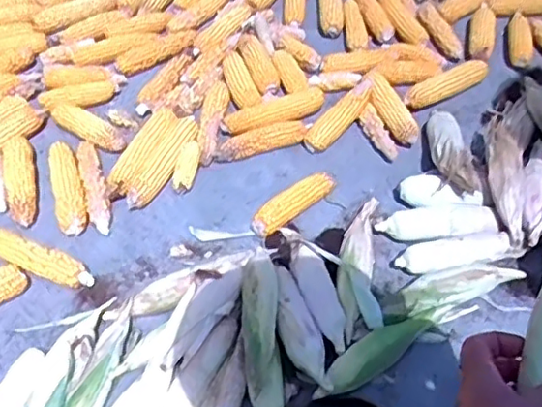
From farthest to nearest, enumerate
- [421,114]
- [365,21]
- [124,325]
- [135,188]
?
[365,21] → [421,114] → [135,188] → [124,325]

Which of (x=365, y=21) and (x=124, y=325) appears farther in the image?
(x=365, y=21)

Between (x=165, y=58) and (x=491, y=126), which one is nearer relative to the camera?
(x=491, y=126)

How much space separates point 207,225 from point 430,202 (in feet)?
1.28

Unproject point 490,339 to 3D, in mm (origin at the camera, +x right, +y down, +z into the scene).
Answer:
(174, 108, 498)

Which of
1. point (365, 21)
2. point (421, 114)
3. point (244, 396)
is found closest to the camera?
point (244, 396)

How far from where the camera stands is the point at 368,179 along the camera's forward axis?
115.8 centimetres

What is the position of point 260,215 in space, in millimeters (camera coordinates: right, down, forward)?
(-17, 20, 1075)

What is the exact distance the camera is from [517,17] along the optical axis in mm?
1480

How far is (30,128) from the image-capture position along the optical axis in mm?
1248

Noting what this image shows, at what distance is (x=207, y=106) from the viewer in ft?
4.15

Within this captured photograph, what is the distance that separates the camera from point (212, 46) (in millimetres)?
1367

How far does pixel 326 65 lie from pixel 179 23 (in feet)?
1.18

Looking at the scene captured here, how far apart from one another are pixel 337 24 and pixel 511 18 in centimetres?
41.5

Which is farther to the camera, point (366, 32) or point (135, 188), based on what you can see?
point (366, 32)

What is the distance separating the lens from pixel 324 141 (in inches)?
46.64

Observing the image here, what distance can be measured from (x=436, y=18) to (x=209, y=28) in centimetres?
51.1

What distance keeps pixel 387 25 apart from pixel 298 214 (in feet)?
1.78

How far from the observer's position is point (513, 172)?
3.476 ft

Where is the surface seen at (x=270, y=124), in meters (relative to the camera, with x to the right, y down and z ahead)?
(-0.001, -0.152, 1.229)

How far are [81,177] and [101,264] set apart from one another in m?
0.17

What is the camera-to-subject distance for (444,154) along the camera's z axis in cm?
111.6

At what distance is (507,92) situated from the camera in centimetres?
129.8
